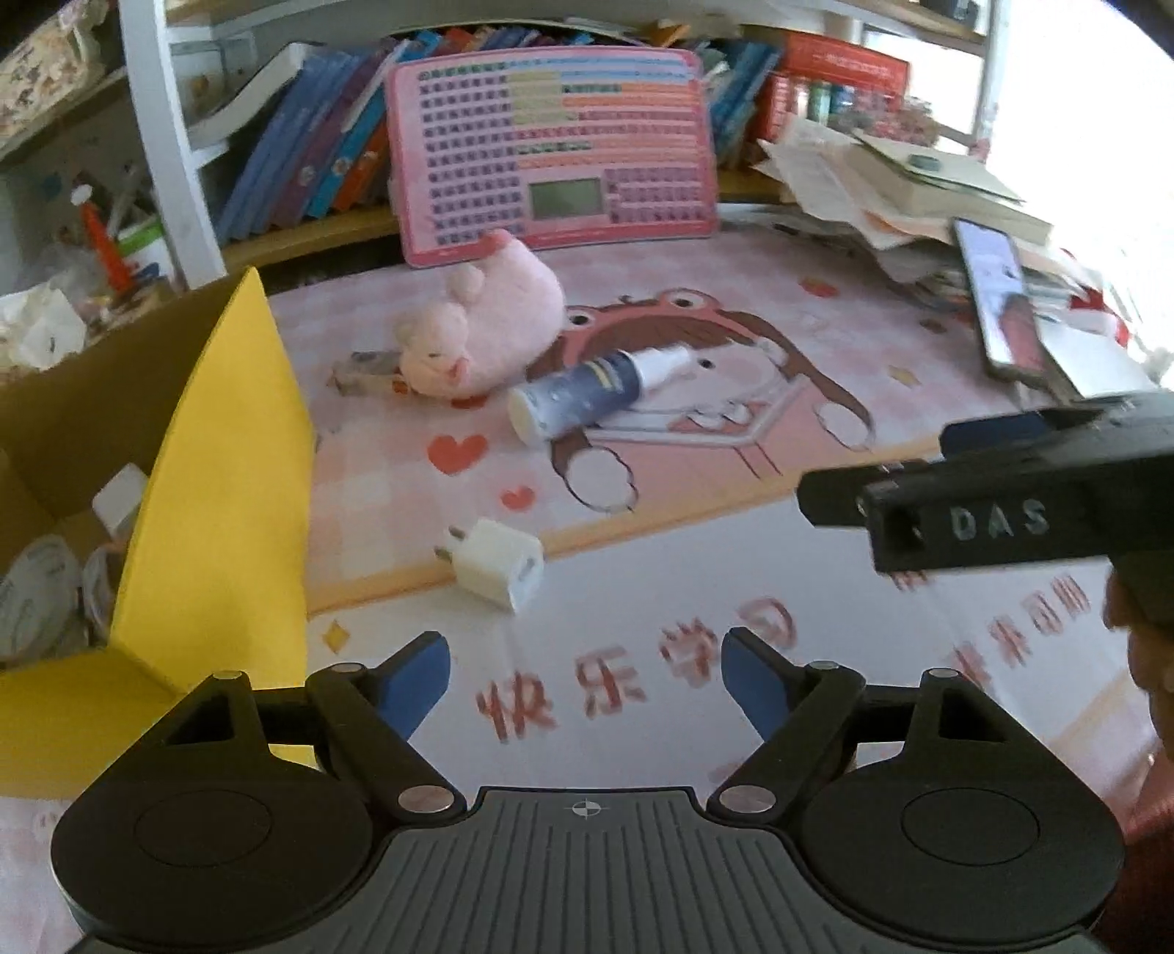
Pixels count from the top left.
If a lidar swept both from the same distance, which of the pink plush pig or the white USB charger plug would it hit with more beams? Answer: the pink plush pig
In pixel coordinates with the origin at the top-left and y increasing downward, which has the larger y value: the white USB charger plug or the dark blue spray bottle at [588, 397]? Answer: the white USB charger plug
